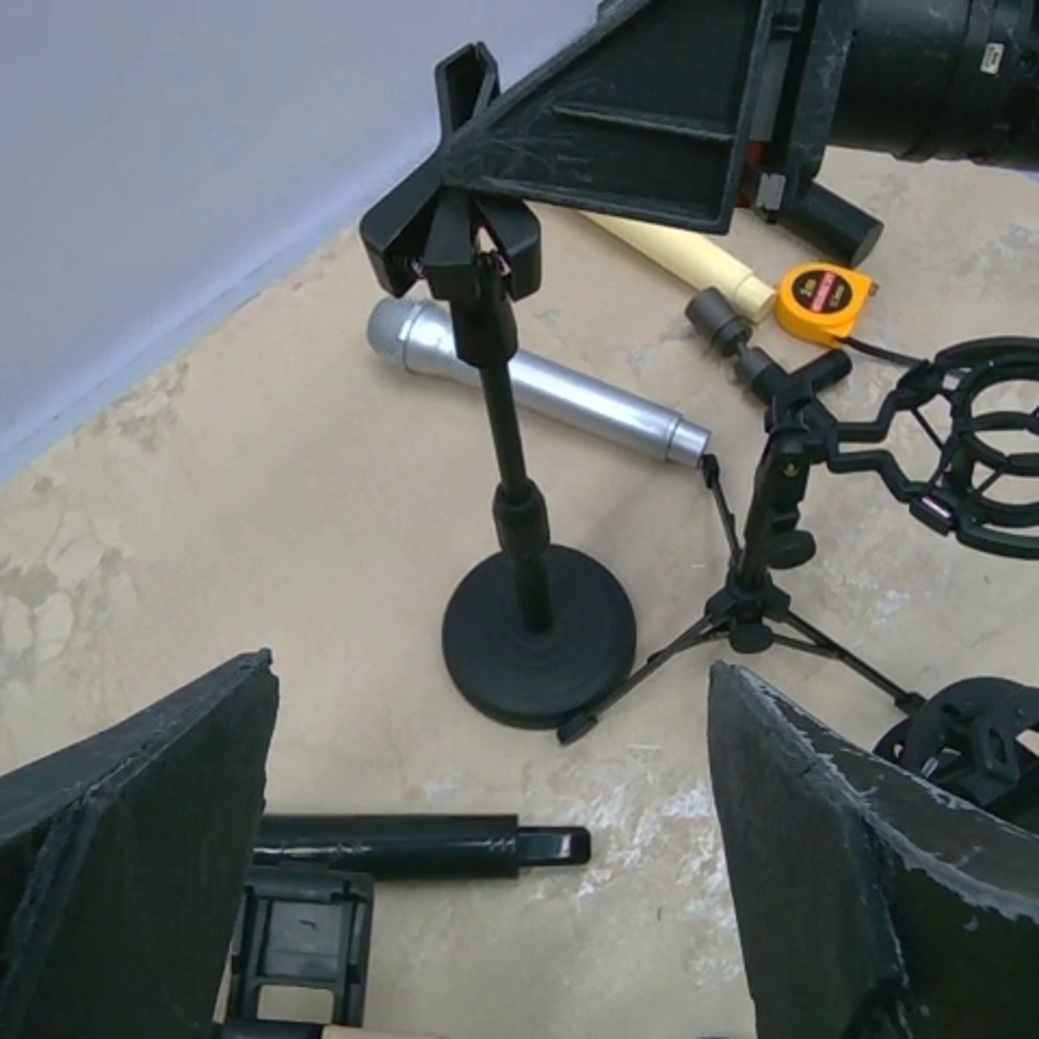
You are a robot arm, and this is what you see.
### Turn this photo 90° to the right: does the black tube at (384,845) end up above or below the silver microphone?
above

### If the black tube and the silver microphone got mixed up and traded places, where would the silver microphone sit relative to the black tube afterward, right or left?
left

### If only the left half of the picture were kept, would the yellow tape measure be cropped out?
yes

